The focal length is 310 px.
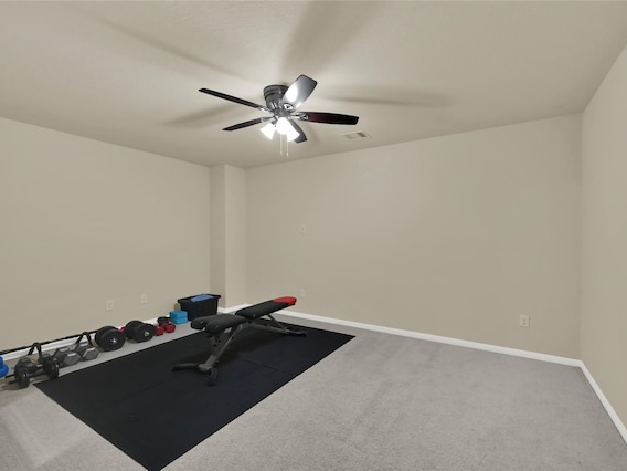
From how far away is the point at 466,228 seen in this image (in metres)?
3.42

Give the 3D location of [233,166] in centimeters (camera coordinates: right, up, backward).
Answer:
(-129, 112, -514)

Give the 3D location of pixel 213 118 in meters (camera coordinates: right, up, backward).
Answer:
(-0.96, 1.13, -3.07)

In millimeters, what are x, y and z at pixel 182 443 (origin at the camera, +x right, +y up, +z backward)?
(-781, -1252, -1915)

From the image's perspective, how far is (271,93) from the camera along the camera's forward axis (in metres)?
2.33

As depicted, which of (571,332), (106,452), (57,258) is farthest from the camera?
(57,258)

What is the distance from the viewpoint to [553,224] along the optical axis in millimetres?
2951

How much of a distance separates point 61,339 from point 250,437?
2780 millimetres

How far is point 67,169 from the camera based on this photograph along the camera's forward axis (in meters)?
3.66

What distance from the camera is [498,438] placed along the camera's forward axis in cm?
189

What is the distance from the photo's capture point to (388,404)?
90.1 inches

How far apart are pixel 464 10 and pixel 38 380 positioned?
408 centimetres

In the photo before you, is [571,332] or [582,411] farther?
[571,332]

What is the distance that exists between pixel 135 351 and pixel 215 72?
2.94m

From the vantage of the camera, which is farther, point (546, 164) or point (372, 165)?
point (372, 165)

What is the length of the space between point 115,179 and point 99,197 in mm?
300

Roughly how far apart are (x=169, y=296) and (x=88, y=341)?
1.35 m

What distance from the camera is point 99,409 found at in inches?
90.2

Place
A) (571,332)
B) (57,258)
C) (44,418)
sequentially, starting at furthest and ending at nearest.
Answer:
(57,258)
(571,332)
(44,418)

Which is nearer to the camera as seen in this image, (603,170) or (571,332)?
(603,170)

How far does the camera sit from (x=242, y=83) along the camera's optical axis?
2.36 metres

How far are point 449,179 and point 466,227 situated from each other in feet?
1.89

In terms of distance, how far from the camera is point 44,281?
3.49 m
